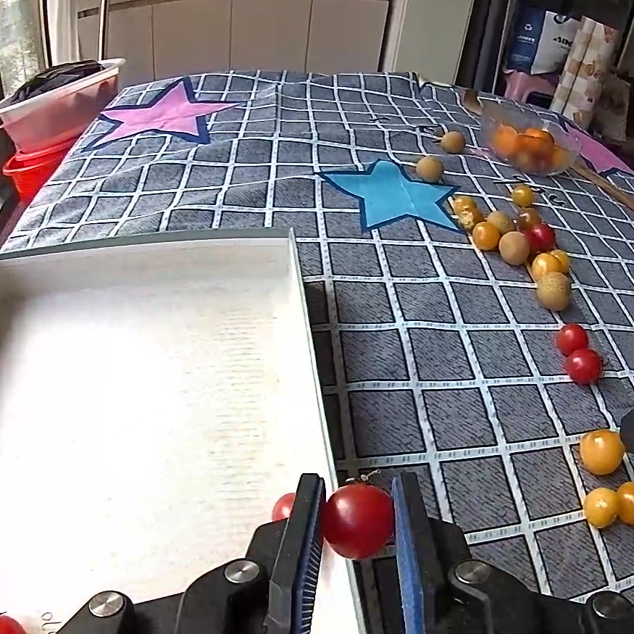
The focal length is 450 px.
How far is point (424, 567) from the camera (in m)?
0.081
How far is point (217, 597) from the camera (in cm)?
7.0
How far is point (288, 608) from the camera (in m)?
0.071
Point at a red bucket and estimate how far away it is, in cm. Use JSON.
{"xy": [30, 172], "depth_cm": 82.1}
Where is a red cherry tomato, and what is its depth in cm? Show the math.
Location: (360, 511)
Opposite edges: (357, 482), (357, 559)
Size in the image = 559 − 482 = 77 px
True size ≈ 2.0 cm
Depth = focal length × true size ÷ size in the image = 450 × 2.0 ÷ 77 = 11.7 cm
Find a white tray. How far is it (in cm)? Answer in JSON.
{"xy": [119, 407], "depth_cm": 19.8}
